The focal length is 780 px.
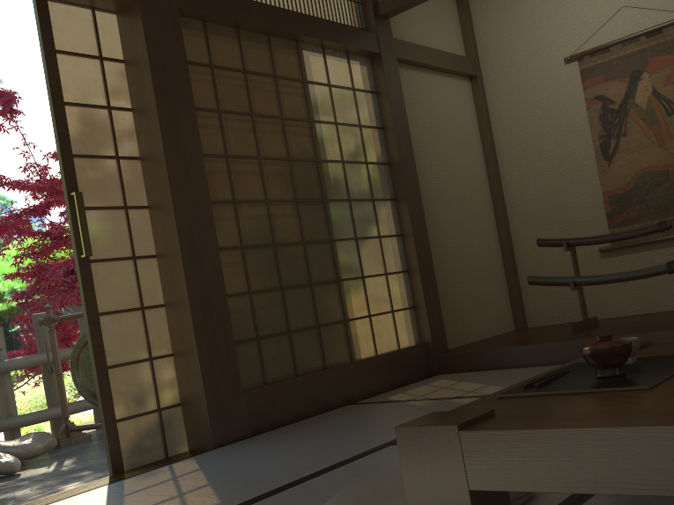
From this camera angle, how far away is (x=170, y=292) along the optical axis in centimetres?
380

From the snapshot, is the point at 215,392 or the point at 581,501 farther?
the point at 215,392

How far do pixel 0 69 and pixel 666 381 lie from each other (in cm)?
996

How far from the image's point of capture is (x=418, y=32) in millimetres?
6005

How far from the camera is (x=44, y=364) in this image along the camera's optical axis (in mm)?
5974

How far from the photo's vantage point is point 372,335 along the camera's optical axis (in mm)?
4947

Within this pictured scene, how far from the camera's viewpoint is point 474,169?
6326 mm

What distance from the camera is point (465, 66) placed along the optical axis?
636cm

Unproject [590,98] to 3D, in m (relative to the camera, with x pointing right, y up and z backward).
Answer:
(1.88, 1.14, -5.98)

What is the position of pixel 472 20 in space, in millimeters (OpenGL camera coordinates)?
(1109, 1902, -6571)

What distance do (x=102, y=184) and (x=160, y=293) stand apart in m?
0.60

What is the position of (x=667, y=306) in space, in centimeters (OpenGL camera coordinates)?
(237, -39, -574)

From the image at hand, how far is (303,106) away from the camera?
190 inches

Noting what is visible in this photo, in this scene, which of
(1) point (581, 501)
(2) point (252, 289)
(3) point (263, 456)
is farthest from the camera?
(2) point (252, 289)

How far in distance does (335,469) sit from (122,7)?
8.30 feet

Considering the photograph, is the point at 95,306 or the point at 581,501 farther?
the point at 95,306

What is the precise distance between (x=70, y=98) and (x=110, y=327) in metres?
1.10

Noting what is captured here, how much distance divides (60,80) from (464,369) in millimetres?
3072

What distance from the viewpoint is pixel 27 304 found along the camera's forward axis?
7110 millimetres

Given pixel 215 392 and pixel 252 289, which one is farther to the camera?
pixel 252 289

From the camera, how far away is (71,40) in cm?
372

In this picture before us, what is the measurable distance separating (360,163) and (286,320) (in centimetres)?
133

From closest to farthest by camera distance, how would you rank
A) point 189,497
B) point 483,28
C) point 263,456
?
1. point 189,497
2. point 263,456
3. point 483,28
